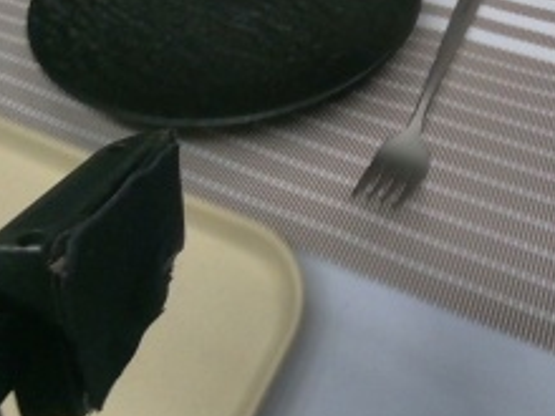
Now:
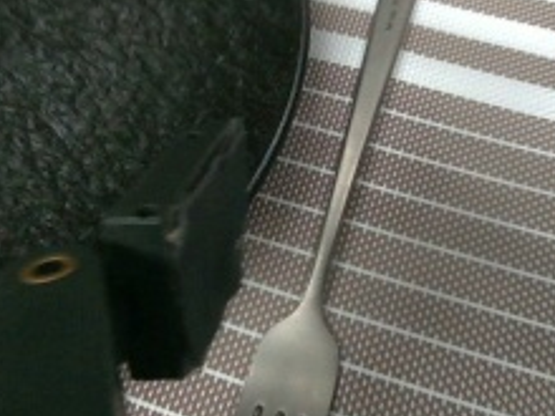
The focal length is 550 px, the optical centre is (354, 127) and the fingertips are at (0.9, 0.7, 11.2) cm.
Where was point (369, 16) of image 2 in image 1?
[451, 9]
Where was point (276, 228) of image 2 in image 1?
[390, 96]
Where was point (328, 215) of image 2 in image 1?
[424, 94]
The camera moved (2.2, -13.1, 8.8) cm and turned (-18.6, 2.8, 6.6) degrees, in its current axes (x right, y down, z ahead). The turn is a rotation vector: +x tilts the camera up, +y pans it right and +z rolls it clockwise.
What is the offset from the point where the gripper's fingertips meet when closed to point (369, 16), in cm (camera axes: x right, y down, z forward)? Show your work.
Match in image 1: (451, 9)
Lens distortion: small
With the camera's turn undone = (451, 9) rotated by (18.6, -2.8, -6.6) degrees = (408, -208)
Parallax in y = -208 - 16 = -224 px
Pixels from centre = -208 - 127 = -335 px
Depth = (focal length × move down - pixels from centre × move ahead) / parallax = (550 × (-13.1) - (-335) × 8.8) / (-224) = (-7205 - (-2948)) / (-224) = -4257 / (-224) = 19.0 cm
Right of the camera = (x - centre x) × depth / focal length = (369 - 354) × 19.0 / 550 = 0.5 cm
Down from the camera = (y - centre y) × depth / focal length = (16 - 127) × 19.0 / 550 = -3.8 cm
Offset = (right, down, depth) - fingertips = (0.5, -3.8, 19.0) - (0.9, 0.7, 11.2) = (-0.4, -4.5, 7.8) cm
Would the fingertips close on that exact spot? no
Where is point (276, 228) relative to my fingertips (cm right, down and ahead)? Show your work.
Match in image 1: (390, 96)
Lens distortion: small
With the camera's turn undone = (390, 96) rotated by (18.6, -2.8, -6.6) degrees = (350, -95)
Parallax in y = -95 - 228 = -323 px
Pixels from centre = -95 - 127 = -222 px
Depth = (focal length × move down - pixels from centre × move ahead) / parallax = (550 × (-13.1) - (-222) × 8.8) / (-323) = (-7205 - (-1953.6)) / (-323) = -5251.4 / (-323) = 16.3 cm
Right of the camera = (x - centre x) × depth / focal length = (276 - 354) × 16.3 / 550 = -2.3 cm
Down from the camera = (y - centre y) × depth / focal length = (228 - 127) × 16.3 / 550 = 3.0 cm
Offset = (right, down, depth) - fingertips = (-2.3, 3.0, 16.3) - (0.9, 0.7, 11.2) = (-3.2, 2.3, 5.1) cm
Would the fingertips close on that exact spot? no
